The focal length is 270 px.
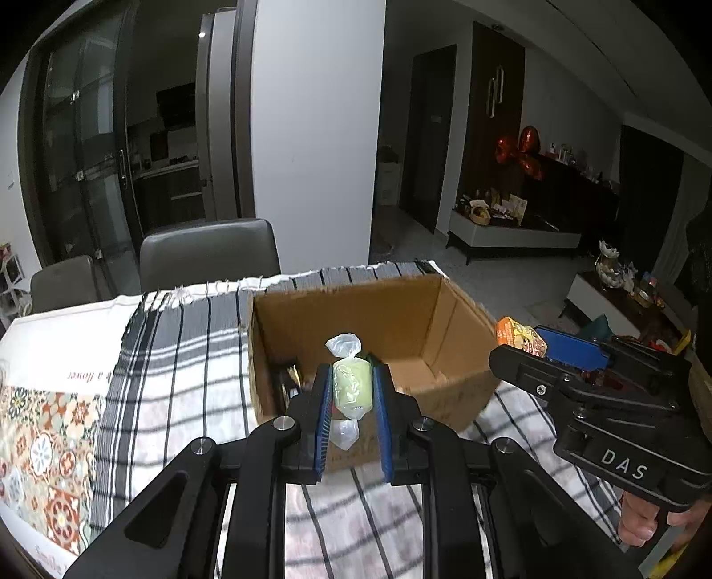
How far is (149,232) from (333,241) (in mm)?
2732

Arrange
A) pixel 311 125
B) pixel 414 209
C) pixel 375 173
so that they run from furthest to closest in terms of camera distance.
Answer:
pixel 414 209 → pixel 375 173 → pixel 311 125

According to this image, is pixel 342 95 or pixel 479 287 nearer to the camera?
pixel 342 95

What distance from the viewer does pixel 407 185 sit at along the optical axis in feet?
10.37

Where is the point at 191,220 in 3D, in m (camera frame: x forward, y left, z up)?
(2.757, 1.928, 0.981)

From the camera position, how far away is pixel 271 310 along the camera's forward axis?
0.925 ft

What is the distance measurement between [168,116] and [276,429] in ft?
12.55

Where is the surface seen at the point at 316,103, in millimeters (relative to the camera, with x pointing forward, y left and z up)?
(966, 161, 880)

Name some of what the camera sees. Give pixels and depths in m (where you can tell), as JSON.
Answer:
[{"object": "open cardboard box", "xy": [454, 312], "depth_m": 0.316}, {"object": "clear twisted wrapper", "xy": [351, 386]}, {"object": "patterned mat", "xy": [40, 428]}, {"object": "packet", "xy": [518, 333], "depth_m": 0.136}]

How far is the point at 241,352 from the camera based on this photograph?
0.41 metres

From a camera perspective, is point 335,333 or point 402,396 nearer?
point 402,396

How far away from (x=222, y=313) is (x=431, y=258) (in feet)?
6.88

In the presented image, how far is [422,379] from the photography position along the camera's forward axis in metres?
0.37

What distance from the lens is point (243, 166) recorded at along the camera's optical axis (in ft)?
3.50

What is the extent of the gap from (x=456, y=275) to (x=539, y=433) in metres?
1.95

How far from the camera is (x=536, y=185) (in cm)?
216.1

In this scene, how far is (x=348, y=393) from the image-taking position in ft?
0.40

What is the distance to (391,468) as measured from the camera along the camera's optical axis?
0.07 m
